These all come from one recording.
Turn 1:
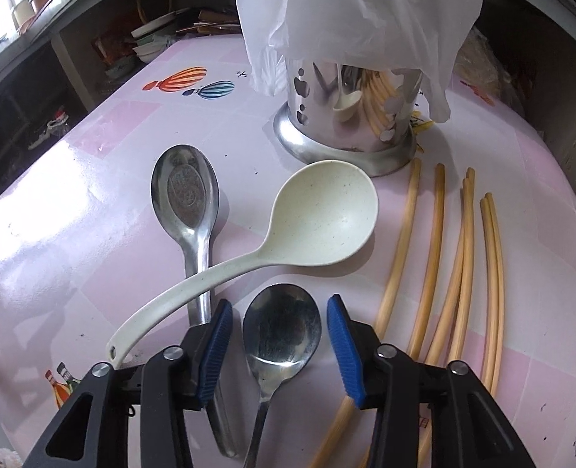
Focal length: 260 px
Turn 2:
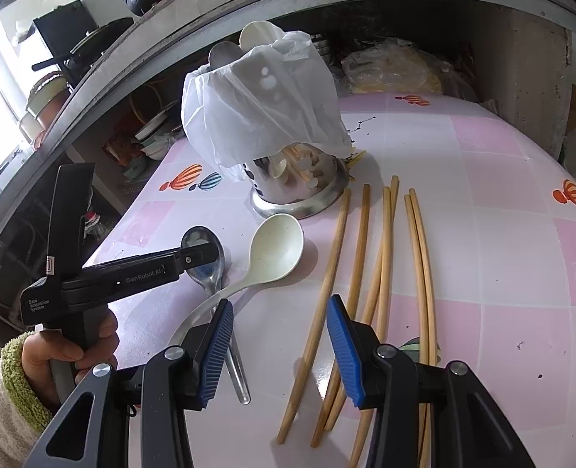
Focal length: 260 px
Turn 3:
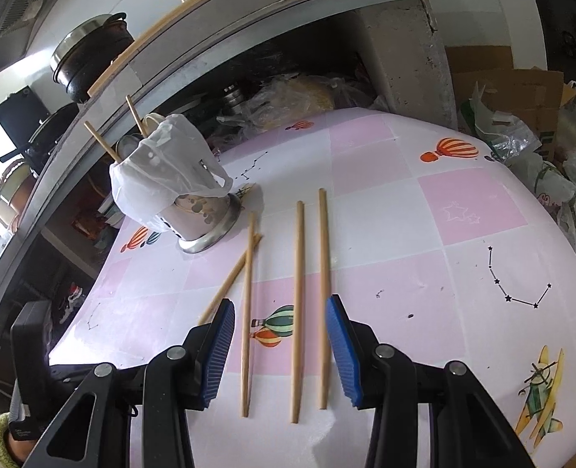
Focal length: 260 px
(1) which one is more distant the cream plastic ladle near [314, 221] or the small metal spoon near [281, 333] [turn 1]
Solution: cream plastic ladle
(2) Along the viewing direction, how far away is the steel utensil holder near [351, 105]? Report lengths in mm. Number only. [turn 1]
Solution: 137
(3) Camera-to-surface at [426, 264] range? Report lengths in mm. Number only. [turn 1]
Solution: 135
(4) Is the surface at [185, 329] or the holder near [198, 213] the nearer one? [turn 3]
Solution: surface at [185, 329]
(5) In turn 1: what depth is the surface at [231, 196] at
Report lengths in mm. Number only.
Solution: 164
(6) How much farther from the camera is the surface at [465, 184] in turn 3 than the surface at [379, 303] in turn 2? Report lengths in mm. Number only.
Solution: 49
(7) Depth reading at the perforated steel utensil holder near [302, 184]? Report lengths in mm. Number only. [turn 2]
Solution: 245
